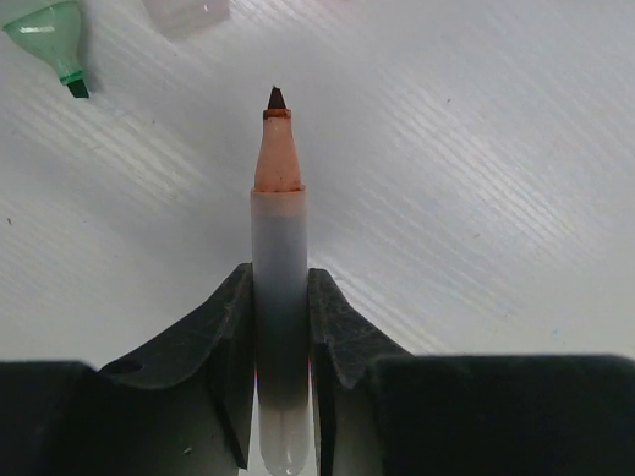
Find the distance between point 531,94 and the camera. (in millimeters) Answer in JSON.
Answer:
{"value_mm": 162}
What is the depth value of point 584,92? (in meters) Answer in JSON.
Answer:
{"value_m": 0.164}
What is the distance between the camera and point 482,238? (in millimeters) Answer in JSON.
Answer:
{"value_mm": 179}
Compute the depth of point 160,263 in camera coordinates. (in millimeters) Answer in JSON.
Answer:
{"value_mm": 168}
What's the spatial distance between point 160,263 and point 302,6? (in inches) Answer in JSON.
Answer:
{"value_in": 3.8}
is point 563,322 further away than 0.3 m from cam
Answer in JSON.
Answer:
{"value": false}
